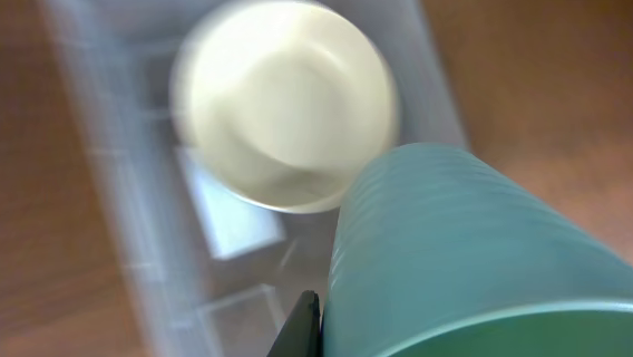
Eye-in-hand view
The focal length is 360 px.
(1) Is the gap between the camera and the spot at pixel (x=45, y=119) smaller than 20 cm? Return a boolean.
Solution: False
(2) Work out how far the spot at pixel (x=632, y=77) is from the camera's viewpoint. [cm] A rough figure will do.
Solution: 53 cm.
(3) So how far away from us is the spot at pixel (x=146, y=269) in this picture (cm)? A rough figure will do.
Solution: 36 cm.
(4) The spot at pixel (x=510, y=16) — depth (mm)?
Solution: 501 mm.
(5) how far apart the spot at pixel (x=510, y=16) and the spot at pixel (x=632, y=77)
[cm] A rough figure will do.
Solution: 22 cm.
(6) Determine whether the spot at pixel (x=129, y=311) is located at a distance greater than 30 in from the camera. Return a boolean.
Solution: False
